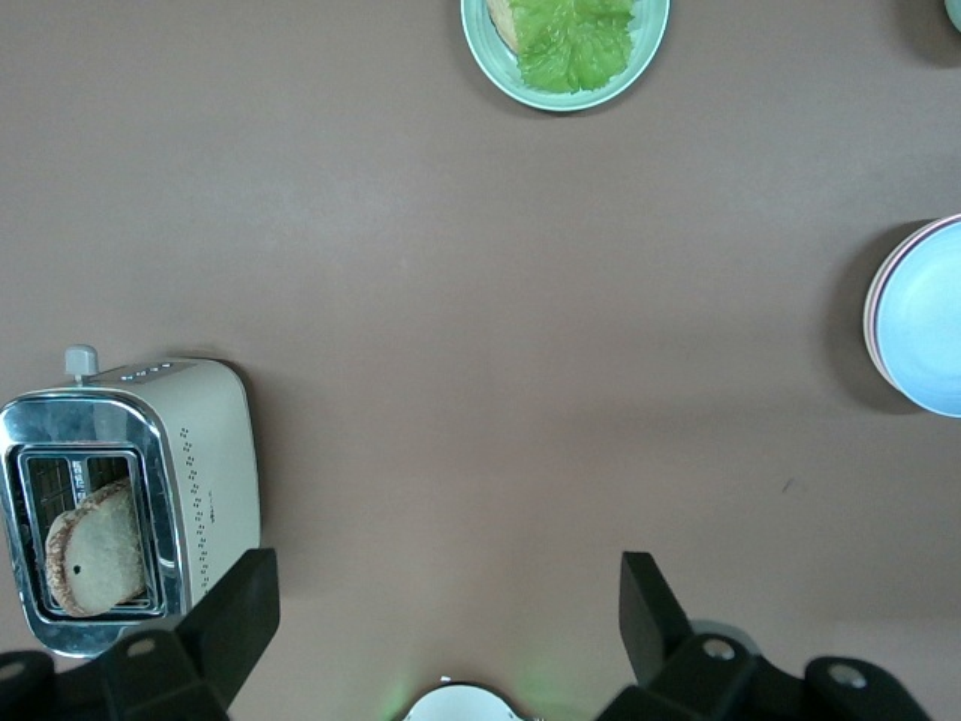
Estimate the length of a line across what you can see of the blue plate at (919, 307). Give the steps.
True size ≈ 16.2 cm
Edges: (918, 242), (918, 403)
Apparent size = 403 − 242 = 161 px
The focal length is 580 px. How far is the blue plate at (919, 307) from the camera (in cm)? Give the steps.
Depth = focal length × true size ÷ apparent size = 580 × 16.2 ÷ 161 = 58.4 cm
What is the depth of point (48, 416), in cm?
47.7
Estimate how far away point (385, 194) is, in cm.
60.6
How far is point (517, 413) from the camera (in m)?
0.64
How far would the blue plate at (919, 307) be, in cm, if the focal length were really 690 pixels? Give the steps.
Depth = focal length × true size ÷ apparent size = 690 × 16.2 ÷ 161 = 69.4 cm
